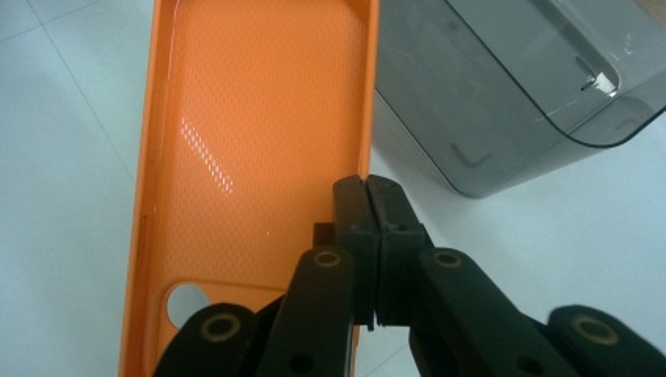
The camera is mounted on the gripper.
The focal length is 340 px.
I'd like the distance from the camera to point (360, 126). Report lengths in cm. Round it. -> Around 10 centimeters
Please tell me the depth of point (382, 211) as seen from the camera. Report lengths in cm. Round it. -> Around 8 centimeters
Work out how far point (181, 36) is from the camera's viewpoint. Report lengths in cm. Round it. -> Around 10 centimeters
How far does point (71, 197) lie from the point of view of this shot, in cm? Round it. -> Around 21 centimeters
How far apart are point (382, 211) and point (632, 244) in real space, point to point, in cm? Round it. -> Around 24 centimeters
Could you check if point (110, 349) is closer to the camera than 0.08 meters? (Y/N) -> N
